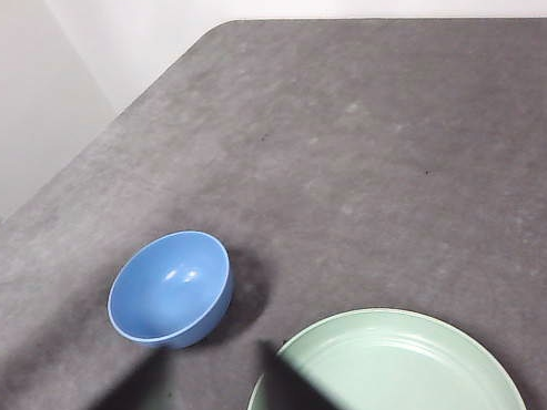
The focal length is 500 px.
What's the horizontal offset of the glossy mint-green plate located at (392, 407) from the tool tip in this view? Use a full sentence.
To line the gripper up with the glossy mint-green plate located at (392, 407), it needs to move 14cm to the right.

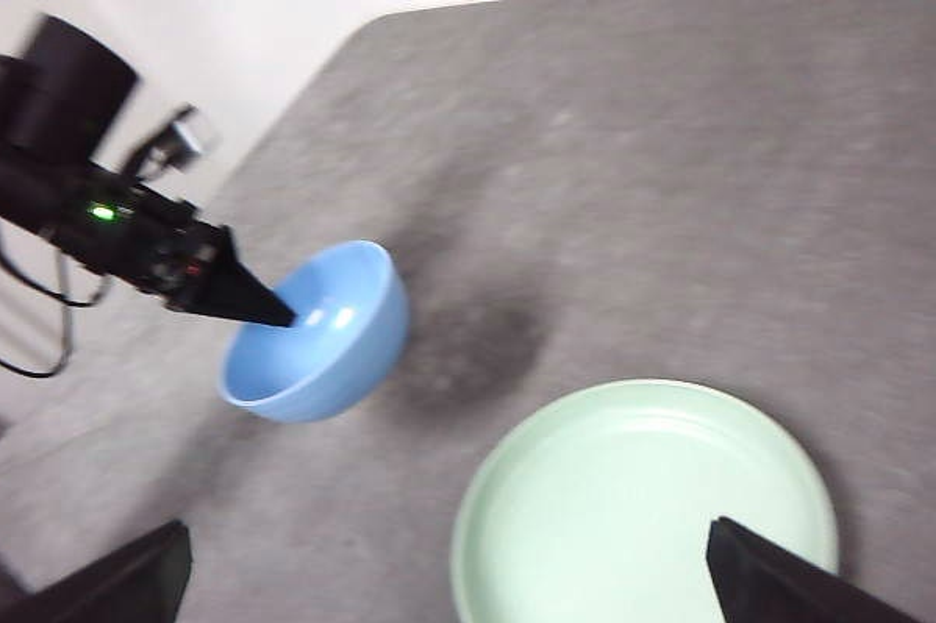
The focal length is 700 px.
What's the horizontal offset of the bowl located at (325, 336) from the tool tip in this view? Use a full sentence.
To line the gripper up with the bowl located at (325, 336), it needs to move 9cm to the left.

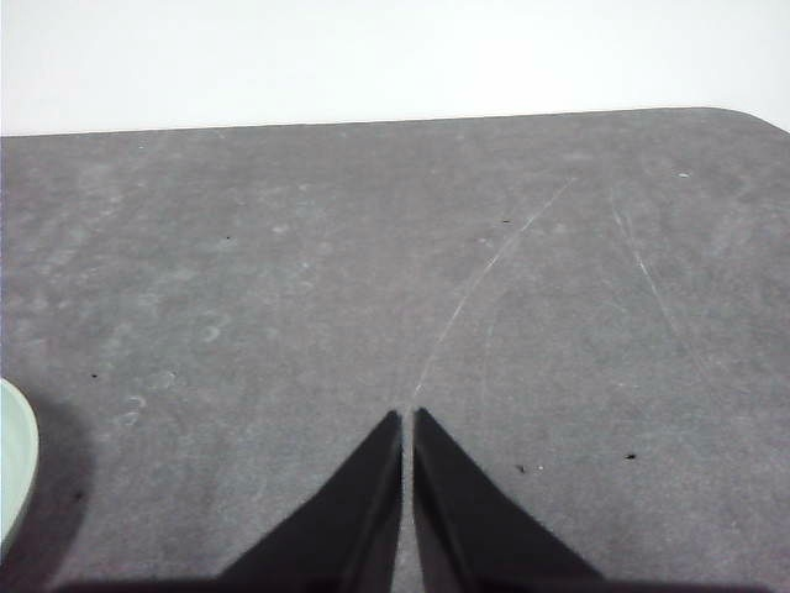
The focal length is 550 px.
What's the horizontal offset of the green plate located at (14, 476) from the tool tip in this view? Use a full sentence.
To line the gripper up with the green plate located at (14, 476), it needs to move 17cm to the left.

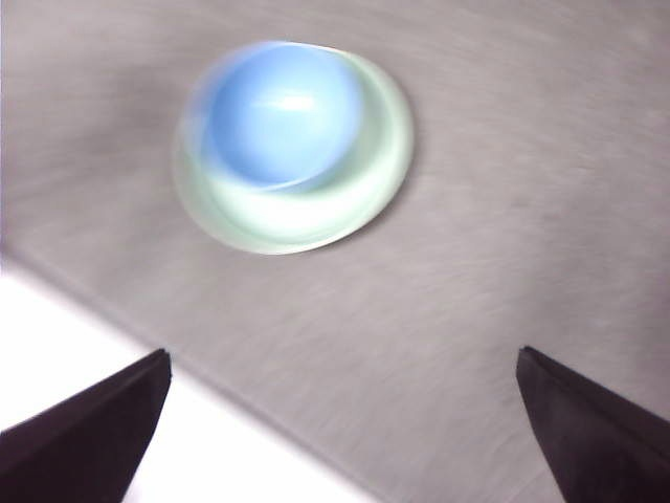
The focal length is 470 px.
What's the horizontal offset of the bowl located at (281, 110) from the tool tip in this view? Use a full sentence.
To line the gripper up with the bowl located at (281, 110), it needs to move 6cm to the left.

